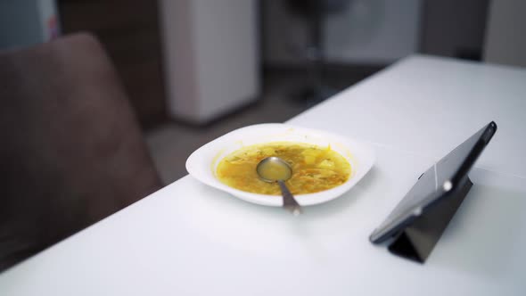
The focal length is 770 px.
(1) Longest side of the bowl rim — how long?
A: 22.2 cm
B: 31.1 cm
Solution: A: 22.2 cm
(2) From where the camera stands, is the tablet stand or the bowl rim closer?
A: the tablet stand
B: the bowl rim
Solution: A: the tablet stand
